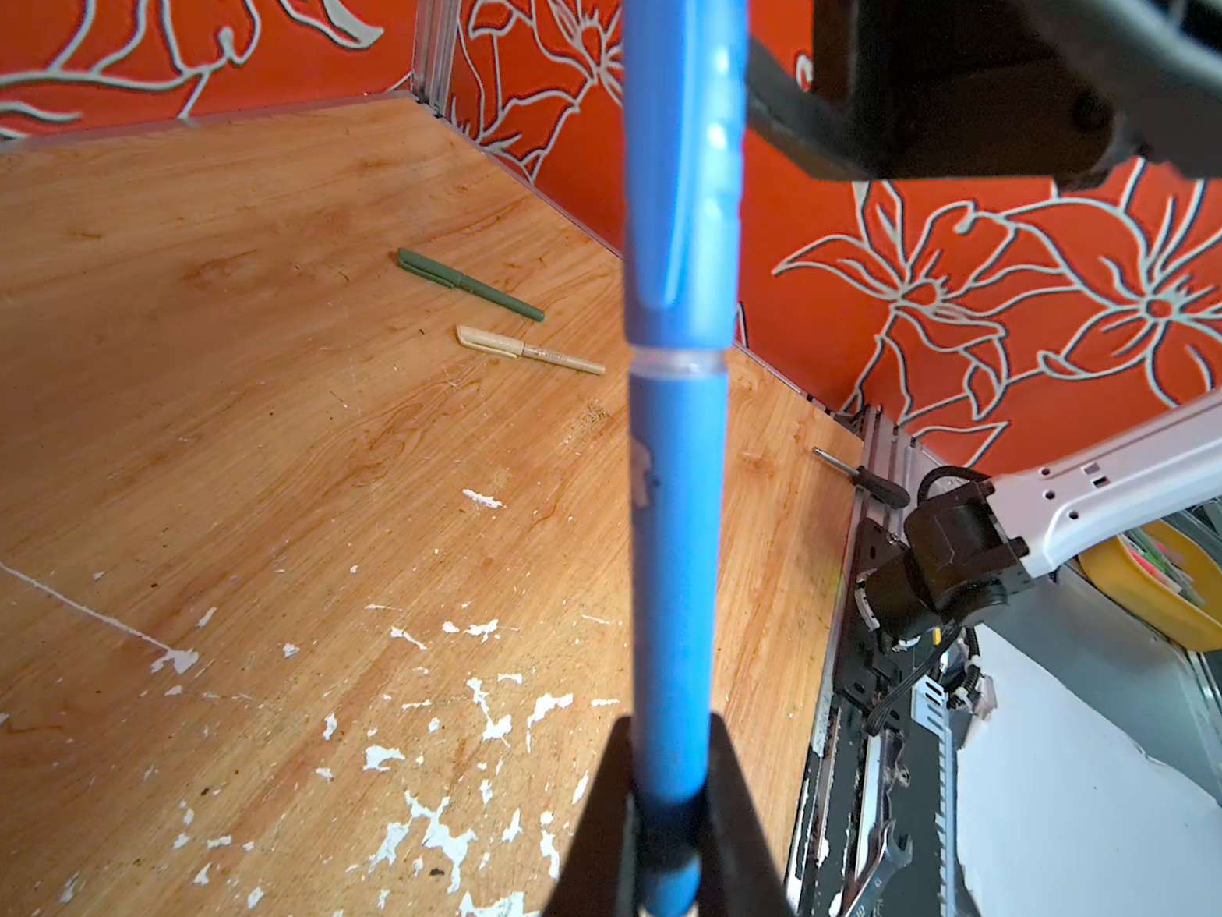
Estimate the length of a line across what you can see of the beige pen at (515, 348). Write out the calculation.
Actual size ≈ 13.7 cm
Edge pixels: (456, 334), (604, 371)
Apparent size = √((604 − 456)² + (371 − 334)²) = 153 px
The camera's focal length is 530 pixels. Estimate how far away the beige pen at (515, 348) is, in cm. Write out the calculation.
Depth = focal length × actual size / apparent size = 530 × 13.7 / 153 = 47.5 cm
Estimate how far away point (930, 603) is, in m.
0.430
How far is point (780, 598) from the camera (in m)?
0.454
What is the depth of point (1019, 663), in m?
0.547
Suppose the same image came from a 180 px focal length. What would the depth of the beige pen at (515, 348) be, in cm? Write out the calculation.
Depth = focal length × actual size / apparent size = 180 × 13.7 / 153 = 16.1 cm
